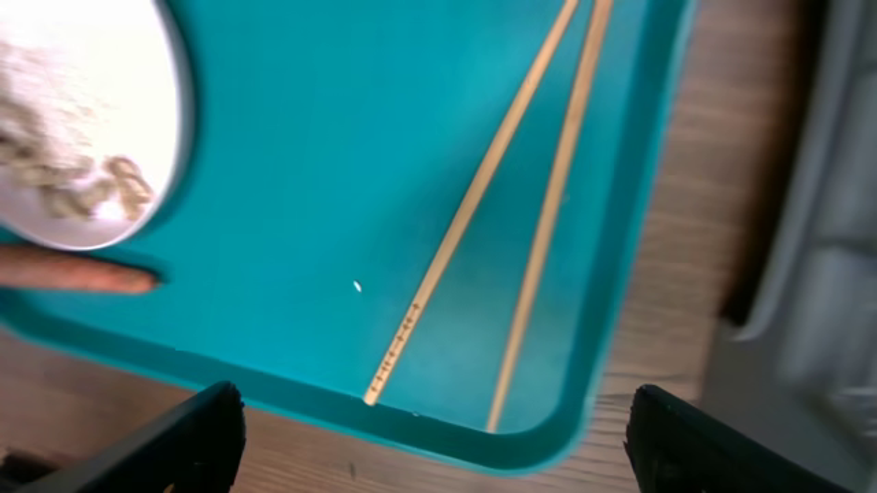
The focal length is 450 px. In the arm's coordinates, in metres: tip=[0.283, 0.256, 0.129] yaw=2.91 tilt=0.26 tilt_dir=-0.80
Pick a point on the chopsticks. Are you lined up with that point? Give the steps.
Chopsticks: pixel (477, 186)
Spot straight below the gripper: (496, 241)
Gap right in the image ≈ -0.009 m
Gap up in the image ≈ 0.027 m
Image right, in the arm's axes = (cos(yaw), sin(yaw)) = (cos(2.91), sin(2.91)) = (-0.973, 0.230)
Image up, in the arm's axes = (-sin(yaw), cos(yaw)) = (-0.230, -0.973)
Move = gap right * image right + gap up * image up = -0.009 * (-0.973, 0.230) + 0.027 * (-0.230, -0.973) = (0.003, -0.028) m
Target = tip + move = (0.283, 0.256) + (0.003, -0.028) = (0.286, 0.228) m
Distance to move = sqrt(0.003^2 + (-0.028)^2) = 0.028 m
Lined up (within 0.02 m)? 0.028 >= 0.02, so no
